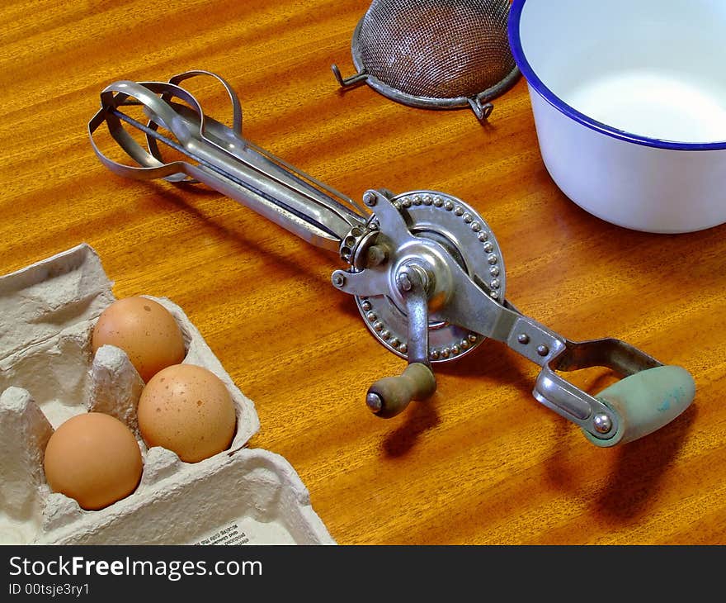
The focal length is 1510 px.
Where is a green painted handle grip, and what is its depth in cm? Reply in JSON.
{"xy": [646, 401], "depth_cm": 64.6}
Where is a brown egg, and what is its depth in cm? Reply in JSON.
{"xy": [93, 460], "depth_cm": 62.9}
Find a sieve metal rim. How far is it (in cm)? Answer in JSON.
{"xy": [426, 101], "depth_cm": 84.3}
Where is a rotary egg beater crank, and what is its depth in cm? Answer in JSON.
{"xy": [393, 265], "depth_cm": 71.4}
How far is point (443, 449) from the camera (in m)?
0.691
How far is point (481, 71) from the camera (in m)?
0.847
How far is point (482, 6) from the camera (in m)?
0.869
